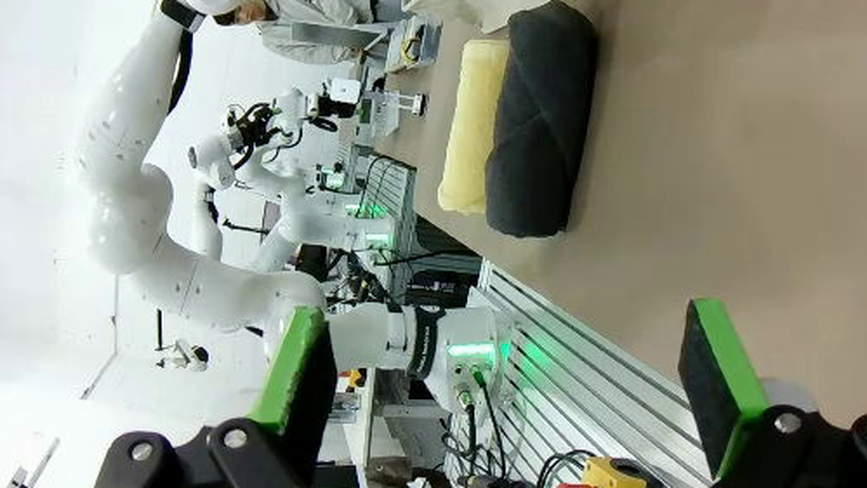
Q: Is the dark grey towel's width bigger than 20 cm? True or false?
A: false
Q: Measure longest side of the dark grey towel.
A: about 21.7 cm
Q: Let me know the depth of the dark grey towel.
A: about 56.2 cm
